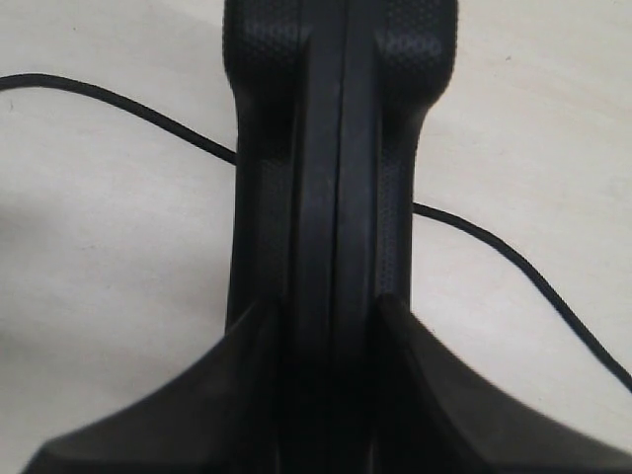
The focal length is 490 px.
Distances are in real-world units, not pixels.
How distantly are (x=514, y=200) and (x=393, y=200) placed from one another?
245 millimetres

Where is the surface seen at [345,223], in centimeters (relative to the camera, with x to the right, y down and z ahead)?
(0.7, 0.1, 11.2)

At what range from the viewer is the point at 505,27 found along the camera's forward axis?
1.206ft

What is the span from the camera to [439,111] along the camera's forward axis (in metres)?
0.354

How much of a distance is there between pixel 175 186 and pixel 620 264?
12.84 inches

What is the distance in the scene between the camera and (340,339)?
0.360ft

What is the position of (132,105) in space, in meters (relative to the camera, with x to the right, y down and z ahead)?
(-0.119, -0.074, 0.321)

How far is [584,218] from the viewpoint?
0.363 meters

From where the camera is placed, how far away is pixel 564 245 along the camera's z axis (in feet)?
1.178

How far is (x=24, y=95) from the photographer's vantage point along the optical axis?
311 mm

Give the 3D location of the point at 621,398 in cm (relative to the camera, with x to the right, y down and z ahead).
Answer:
(22.2, 13.1, 35.6)

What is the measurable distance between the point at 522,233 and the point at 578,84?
4.87 inches

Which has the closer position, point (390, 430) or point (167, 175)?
point (390, 430)

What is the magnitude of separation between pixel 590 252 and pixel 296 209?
32.4cm

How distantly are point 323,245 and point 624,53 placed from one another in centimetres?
38.3

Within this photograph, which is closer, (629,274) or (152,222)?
(152,222)

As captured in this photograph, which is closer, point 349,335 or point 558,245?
point 349,335

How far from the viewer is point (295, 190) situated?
0.374 feet

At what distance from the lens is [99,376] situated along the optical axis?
0.302 metres

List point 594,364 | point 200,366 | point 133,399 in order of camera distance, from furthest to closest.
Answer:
point 594,364
point 133,399
point 200,366

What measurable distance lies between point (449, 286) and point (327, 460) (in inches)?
9.85

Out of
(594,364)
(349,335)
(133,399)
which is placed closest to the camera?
(349,335)

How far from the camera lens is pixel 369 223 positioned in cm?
11.3
